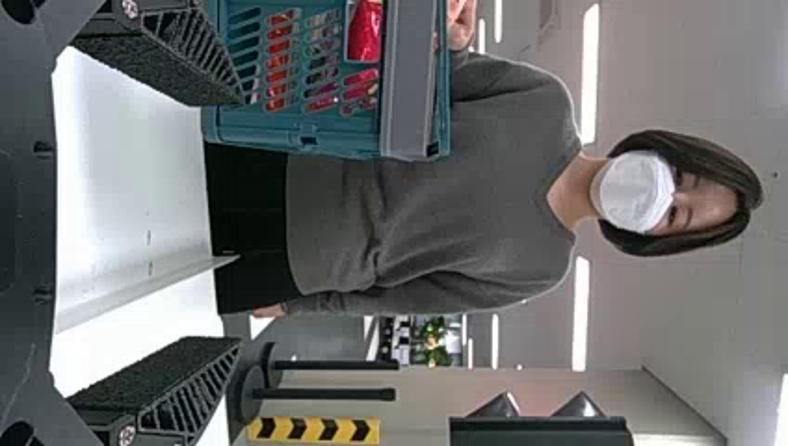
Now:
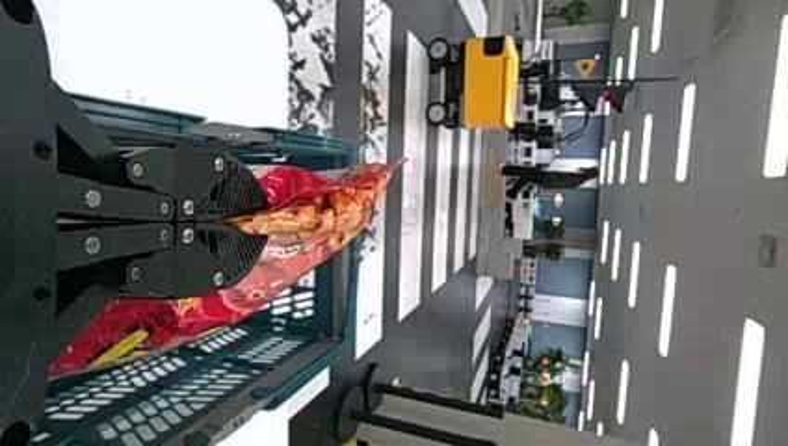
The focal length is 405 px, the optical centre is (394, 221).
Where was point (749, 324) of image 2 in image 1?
[579, 260]
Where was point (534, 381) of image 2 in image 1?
[421, 348]
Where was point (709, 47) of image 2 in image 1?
[537, 38]
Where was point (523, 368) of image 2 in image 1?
[410, 338]
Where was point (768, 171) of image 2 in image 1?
[583, 138]
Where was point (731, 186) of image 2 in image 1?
hidden
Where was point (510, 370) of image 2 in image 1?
[399, 341]
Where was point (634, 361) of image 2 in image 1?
[502, 313]
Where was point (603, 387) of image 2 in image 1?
[479, 342]
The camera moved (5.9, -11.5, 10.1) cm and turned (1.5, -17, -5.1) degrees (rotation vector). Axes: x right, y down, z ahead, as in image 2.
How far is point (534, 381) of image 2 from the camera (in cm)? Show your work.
In image 1: (421, 348)
Lens distortion: small
Corrected for the turn = (421, 348) rotated by (-1.5, 17, 5.1) degrees = (535, 376)
Shift in y = 376 - 381 = -5 px, too small to triangulate
Depth by eye ~ 942.7 cm
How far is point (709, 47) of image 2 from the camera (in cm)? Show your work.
In image 1: (537, 38)
Lens distortion: small
Corrected for the turn = (537, 38) rotated by (-1.5, 17, 5.1) degrees = (709, 41)
Shift in y = 41 - 47 = -6 px, too small to triangulate
Depth by eye ~ 465.9 cm
